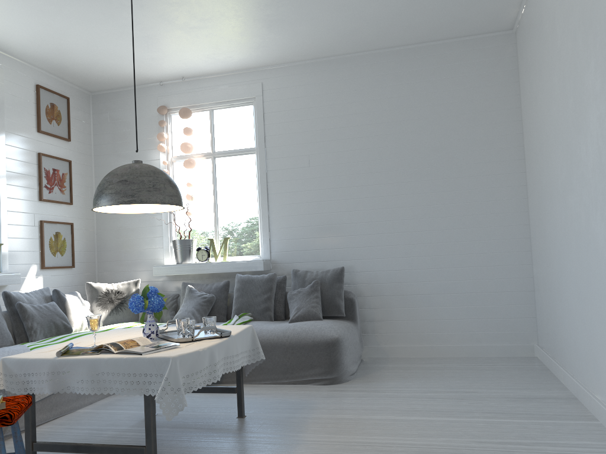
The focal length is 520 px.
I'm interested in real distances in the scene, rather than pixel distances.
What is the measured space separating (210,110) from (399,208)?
2.80 metres

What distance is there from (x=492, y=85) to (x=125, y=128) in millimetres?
4745

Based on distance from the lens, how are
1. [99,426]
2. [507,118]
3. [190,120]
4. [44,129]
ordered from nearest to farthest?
[99,426]
[507,118]
[44,129]
[190,120]

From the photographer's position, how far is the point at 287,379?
5.04m

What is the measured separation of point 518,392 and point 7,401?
3.73 meters

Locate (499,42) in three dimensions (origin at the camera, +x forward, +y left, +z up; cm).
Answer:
(601, -225, 222)

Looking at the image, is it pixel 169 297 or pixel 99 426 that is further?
pixel 169 297

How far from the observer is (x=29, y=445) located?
2975mm

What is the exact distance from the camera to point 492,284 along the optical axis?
19.5ft

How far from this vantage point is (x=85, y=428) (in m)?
3.98

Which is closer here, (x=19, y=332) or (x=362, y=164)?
(x=19, y=332)

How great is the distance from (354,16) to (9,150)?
13.3 feet

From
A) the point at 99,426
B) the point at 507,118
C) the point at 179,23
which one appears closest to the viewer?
the point at 99,426

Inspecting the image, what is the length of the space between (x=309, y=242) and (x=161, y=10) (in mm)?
3041

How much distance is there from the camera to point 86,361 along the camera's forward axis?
2846 millimetres

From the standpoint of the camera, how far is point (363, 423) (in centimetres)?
375

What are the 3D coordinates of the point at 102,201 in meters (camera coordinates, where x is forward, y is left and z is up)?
(3.29, 1.26, 0.22)

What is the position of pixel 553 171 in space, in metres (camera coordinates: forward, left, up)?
(4.53, -2.16, 0.56)

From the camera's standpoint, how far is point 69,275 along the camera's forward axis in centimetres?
669

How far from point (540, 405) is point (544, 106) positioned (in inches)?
102

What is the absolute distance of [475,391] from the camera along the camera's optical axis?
4.47 metres

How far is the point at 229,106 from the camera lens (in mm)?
6856

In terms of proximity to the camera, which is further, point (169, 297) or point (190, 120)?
point (190, 120)
